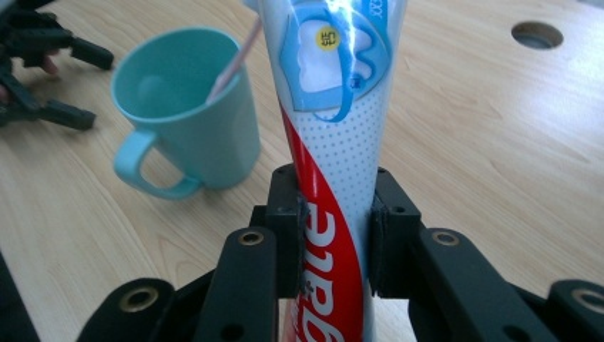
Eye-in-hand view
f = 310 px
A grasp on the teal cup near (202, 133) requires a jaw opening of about 0.077 m.
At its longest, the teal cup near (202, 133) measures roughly 0.117 m.
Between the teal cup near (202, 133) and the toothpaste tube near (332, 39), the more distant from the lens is the teal cup.
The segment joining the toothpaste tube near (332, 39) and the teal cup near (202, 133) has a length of 0.143 m.
